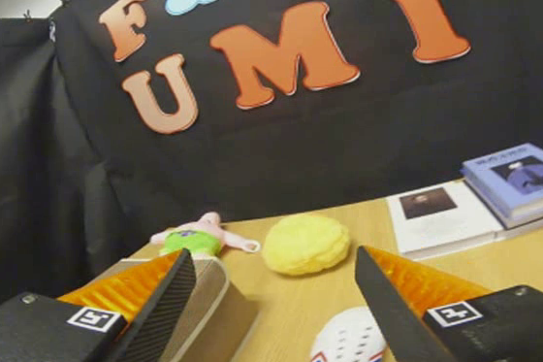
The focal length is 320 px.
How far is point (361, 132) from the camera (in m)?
0.829
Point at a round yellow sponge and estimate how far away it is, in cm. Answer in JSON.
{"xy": [306, 242], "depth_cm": 48.3}
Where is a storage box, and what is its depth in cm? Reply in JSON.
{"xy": [220, 314], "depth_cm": 35.9}
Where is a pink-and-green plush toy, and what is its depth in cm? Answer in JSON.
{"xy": [203, 237], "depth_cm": 64.7}
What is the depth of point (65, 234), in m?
0.939
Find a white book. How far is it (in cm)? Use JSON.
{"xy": [444, 220], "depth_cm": 49.3}
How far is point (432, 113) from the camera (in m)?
0.758
